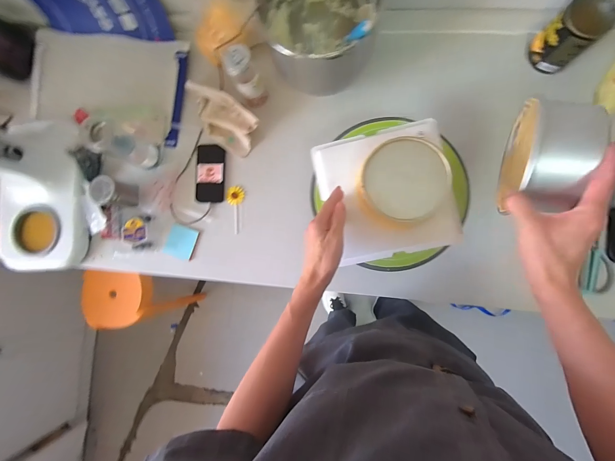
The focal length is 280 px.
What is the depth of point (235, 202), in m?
0.692
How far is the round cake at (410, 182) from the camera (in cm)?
47.7
